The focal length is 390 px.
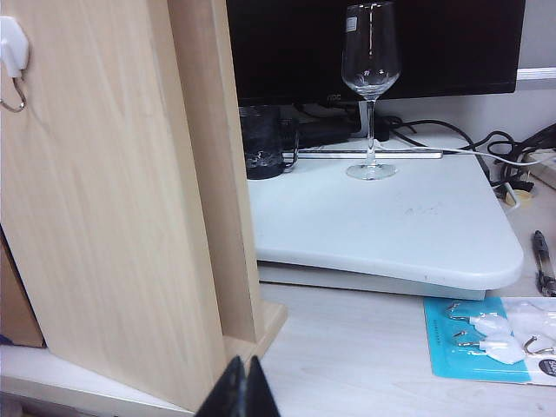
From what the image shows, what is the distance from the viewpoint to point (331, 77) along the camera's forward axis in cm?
66.2

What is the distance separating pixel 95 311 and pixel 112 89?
180 millimetres

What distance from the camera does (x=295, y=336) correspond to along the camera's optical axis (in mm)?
367

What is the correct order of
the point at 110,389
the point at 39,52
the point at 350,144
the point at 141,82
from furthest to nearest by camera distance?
the point at 350,144
the point at 110,389
the point at 39,52
the point at 141,82

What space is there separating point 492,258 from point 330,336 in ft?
0.534

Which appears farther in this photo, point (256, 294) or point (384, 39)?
point (384, 39)

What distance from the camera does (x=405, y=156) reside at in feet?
2.014

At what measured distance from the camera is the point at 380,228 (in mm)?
424

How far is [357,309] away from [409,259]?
0.073 metres

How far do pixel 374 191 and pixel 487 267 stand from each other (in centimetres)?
18.9

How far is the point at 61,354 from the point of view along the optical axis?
0.363 meters

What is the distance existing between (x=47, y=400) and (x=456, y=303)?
378mm

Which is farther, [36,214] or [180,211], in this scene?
[36,214]

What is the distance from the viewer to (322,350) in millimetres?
349

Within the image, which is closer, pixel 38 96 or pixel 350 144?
pixel 38 96

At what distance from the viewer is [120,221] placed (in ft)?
0.844

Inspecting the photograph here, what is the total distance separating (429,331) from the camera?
0.359 metres

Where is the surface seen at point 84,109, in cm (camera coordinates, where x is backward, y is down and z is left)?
(-23.2, -5.7, 11.6)

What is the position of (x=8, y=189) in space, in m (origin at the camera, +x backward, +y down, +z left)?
(-0.301, -0.013, 0.208)

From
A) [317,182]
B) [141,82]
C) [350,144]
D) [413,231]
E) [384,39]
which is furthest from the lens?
[350,144]

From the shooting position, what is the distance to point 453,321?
364 millimetres

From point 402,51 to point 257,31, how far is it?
245mm

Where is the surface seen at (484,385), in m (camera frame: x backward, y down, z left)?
(-0.306, 0.137, -0.155)
